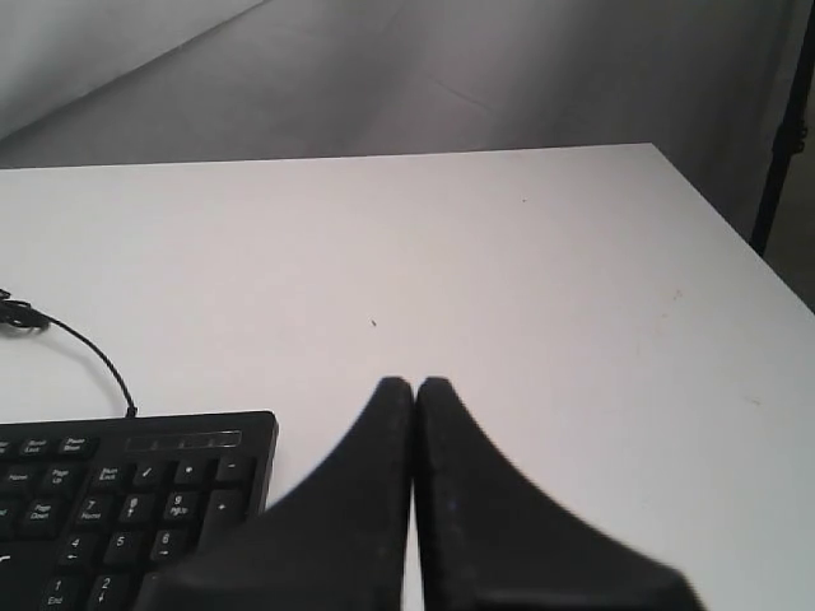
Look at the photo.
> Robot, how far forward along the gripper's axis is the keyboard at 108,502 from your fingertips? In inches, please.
5.4 in
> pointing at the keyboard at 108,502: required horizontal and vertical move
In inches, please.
5.4 in to the left, 4.8 in down
